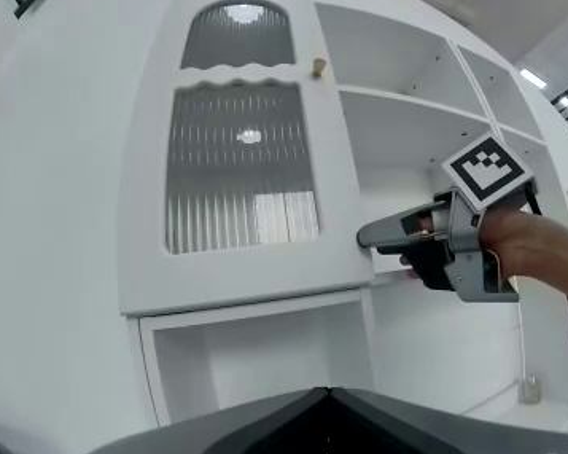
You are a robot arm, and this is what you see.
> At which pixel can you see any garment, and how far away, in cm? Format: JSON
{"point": null, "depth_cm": null}
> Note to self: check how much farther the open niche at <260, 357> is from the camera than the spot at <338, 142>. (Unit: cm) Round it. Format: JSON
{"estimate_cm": 14}
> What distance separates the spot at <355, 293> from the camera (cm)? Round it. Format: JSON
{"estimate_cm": 28}
